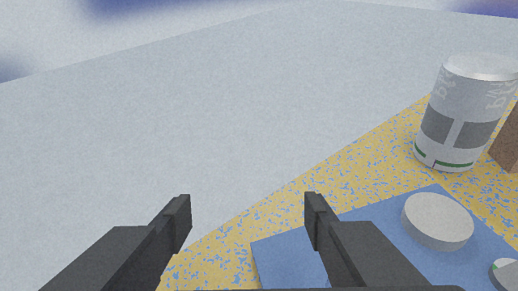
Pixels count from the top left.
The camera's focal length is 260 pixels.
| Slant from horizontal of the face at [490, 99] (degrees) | 90 |
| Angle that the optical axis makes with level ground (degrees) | 38 |
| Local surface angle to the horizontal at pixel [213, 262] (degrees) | 0 |
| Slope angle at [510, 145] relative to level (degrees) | 90 |
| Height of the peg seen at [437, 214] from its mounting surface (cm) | 1.5 |
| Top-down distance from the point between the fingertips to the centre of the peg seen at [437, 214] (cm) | 16.2 |
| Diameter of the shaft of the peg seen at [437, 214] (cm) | 5.2 |
